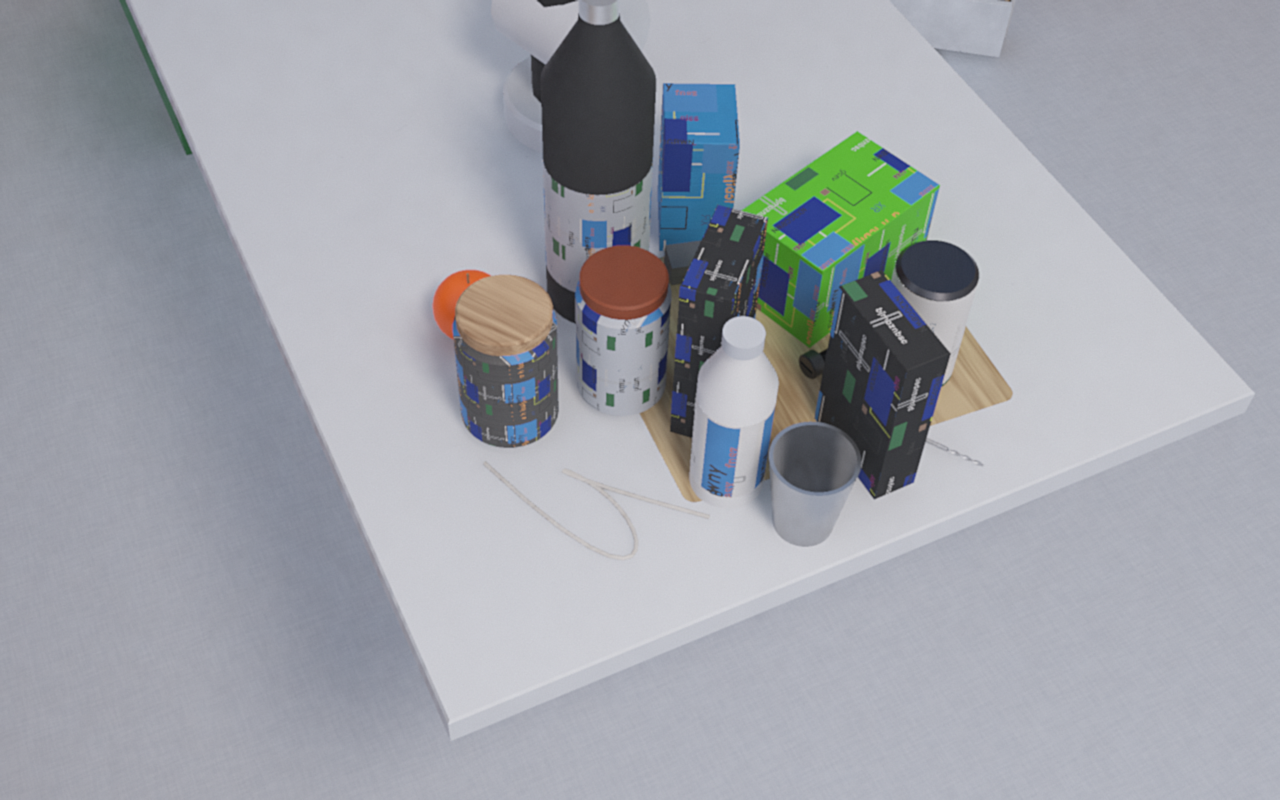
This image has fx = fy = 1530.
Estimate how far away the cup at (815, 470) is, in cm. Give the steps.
Physical size ≈ 9.5 cm
Endpoints: (815, 422), (815, 545)
Size in pixels = 545 − 422 = 123 px
Depth = focal length × physical size / size in pixels = 1530 × 9.5 / 123 = 118.2 cm
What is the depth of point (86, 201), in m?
2.40
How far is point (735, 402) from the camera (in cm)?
109.8
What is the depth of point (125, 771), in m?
1.80
